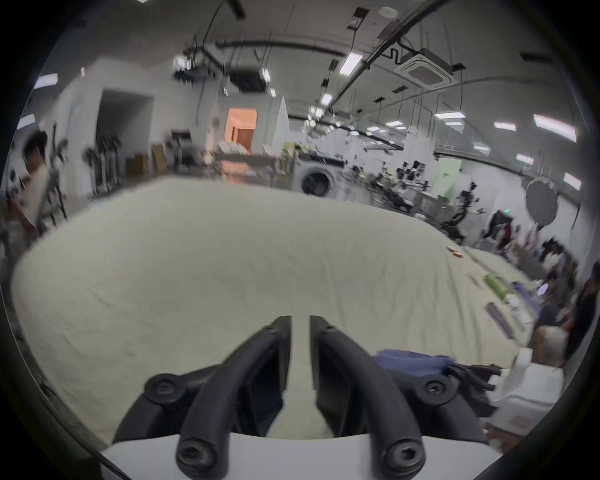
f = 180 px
Ranking the spot at x=415, y=127 and the spot at x=252, y=316 by depth, the farther comes out as the spot at x=415, y=127.
Measured from the camera, the spot at x=225, y=128 is 5.60 m away.
Along the camera's viewing axis, the spot at x=337, y=243 is 0.53 m out.
Judging by eye, the spot at x=387, y=293 is 0.36 m from the camera.
The distance separating the spot at x=225, y=128 and the spot at x=415, y=127 is roughly 7.49 m.
The spot at x=424, y=181 has a depth from the camera of 5.93 m.
The depth of the spot at x=409, y=109 is 5.33 m.
